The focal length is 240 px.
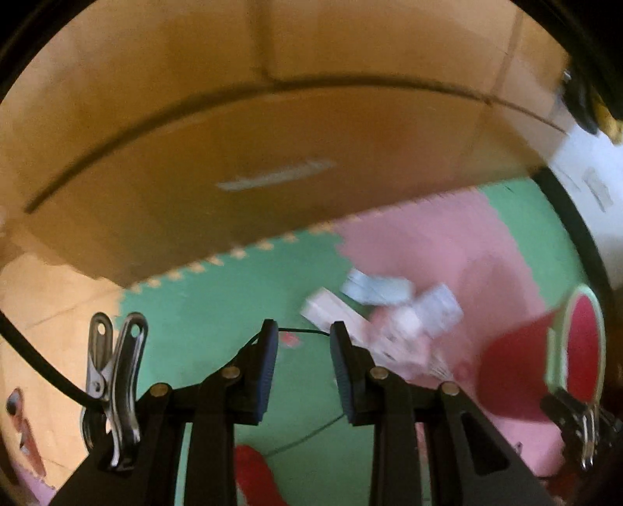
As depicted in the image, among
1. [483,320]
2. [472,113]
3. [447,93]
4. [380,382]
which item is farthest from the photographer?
[483,320]

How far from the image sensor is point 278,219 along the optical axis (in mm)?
454

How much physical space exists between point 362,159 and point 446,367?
0.426m

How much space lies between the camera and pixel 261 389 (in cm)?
7.6

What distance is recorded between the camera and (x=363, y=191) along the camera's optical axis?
1.354 feet

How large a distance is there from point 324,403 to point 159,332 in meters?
0.370

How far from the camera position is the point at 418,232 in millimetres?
524

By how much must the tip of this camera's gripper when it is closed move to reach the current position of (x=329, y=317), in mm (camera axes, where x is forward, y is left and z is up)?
(258, -46, -51)

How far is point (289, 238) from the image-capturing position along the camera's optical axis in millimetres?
523

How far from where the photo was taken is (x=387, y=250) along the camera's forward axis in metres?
0.506

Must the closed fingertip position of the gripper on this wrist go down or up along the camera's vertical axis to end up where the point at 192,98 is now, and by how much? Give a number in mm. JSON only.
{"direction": "up", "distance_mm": 201}

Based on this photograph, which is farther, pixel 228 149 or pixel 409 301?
pixel 409 301

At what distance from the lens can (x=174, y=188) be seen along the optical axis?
0.890 ft

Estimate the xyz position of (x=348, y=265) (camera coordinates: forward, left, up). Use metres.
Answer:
(0.493, -0.098, 0.000)

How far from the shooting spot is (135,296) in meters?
0.475

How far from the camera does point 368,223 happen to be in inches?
21.12

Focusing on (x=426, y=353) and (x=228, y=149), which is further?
(x=426, y=353)

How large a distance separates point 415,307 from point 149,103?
480 millimetres

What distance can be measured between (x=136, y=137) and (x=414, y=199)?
609 millimetres

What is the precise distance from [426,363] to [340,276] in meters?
0.241

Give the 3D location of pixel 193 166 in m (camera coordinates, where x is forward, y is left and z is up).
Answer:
(0.254, 0.133, 0.121)

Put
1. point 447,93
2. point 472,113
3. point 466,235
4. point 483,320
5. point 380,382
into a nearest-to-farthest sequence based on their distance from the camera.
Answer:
point 380,382 < point 447,93 < point 472,113 < point 483,320 < point 466,235

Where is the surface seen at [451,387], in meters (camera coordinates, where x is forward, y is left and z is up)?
(0.065, -0.054, -0.044)

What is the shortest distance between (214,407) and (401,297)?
39.1 cm

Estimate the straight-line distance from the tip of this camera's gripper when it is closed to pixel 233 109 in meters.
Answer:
0.226

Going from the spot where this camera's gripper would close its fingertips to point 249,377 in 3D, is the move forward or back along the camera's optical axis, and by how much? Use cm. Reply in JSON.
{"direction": "back", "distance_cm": 5.3}

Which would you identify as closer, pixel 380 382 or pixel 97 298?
pixel 380 382
